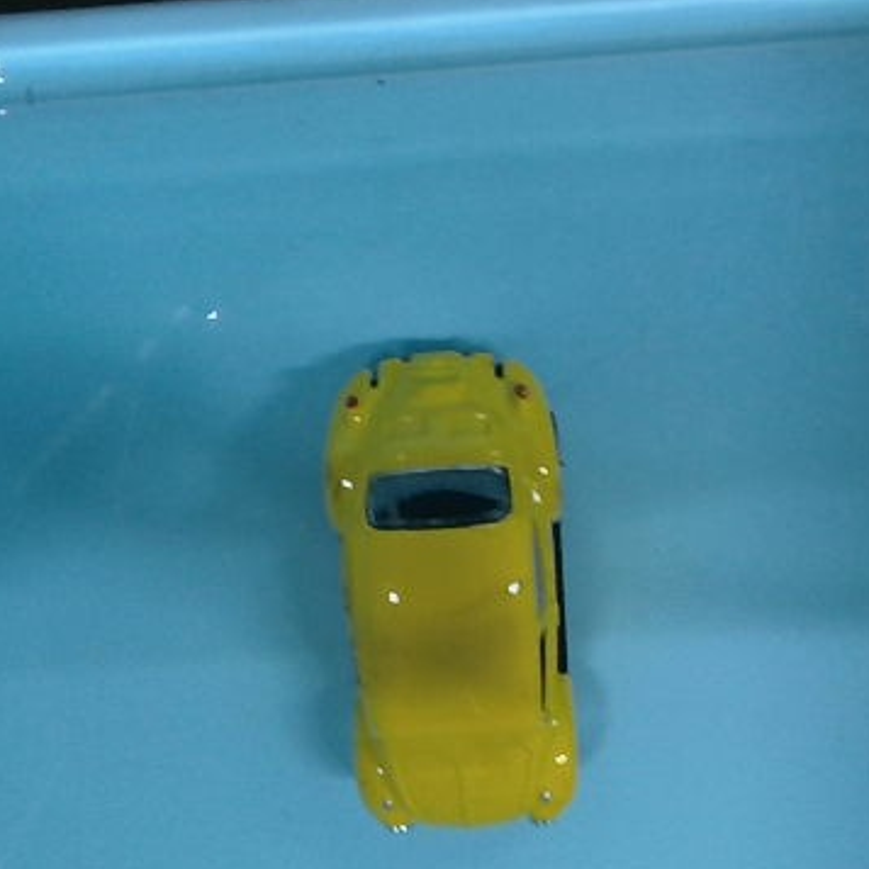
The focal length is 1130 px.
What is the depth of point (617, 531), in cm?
25.8
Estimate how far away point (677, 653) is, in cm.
26.6
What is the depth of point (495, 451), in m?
0.224
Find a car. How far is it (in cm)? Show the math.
Position in the image: (441, 451)
Endpoints: (436, 351), (463, 825)
Size in the image = sqrt((463 - 436)**2 + (825 - 351)**2) = 475 px
True size ~ 10.2 cm
Distance from the camera = focal length * true size / size in the image = 1130 * 10.2 / 475 = 24.3 cm
